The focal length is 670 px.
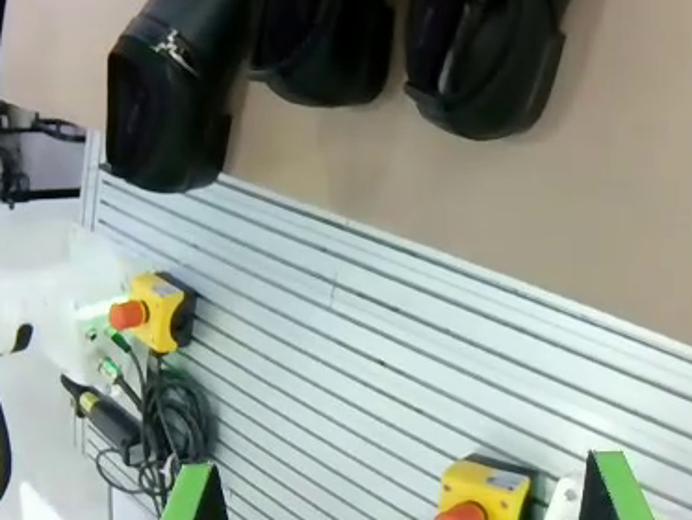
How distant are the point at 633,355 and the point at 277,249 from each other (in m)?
0.405

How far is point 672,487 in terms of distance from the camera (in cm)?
50.2

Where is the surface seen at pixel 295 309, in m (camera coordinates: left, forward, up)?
(0.056, 0.751, -0.055)

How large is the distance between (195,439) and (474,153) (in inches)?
23.21

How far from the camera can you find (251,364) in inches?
31.91

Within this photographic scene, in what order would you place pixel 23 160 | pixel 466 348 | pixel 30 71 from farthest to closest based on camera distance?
1. pixel 23 160
2. pixel 30 71
3. pixel 466 348

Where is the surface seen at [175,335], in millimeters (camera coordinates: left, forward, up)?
(222, 854, -96)

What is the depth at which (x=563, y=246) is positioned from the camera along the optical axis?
0.412 meters

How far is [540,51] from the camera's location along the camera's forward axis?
1.151 ft

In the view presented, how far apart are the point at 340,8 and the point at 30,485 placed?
1044mm

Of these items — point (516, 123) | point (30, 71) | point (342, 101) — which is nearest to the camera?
point (516, 123)

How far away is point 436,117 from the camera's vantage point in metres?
0.372

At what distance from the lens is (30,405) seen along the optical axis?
107.2cm

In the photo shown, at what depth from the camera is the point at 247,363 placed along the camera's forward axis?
0.816 m

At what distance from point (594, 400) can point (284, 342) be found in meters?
0.363

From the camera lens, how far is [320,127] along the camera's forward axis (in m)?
0.524

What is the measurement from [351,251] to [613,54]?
371 mm

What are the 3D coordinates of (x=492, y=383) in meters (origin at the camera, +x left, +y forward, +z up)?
(-0.134, 0.605, -0.113)

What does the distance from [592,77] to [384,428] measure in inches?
17.17

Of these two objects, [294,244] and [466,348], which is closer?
[466,348]

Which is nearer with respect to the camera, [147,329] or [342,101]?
[342,101]

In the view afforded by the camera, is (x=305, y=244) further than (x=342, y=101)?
Yes

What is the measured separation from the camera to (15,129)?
2603mm
